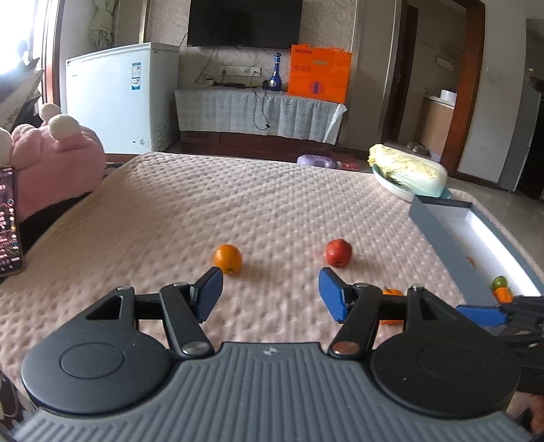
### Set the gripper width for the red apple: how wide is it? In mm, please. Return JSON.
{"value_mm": 35}

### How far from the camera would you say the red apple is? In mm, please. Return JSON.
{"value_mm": 290}

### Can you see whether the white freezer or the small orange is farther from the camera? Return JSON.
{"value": "white freezer"}

